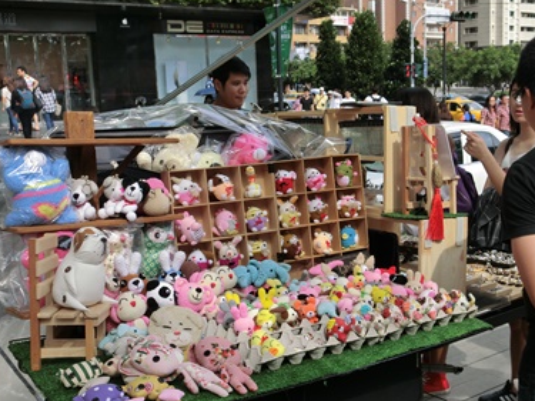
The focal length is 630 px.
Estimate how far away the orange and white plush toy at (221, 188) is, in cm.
299.1
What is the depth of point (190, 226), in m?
2.830
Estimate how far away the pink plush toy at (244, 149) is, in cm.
315.0
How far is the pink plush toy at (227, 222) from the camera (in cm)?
298.4
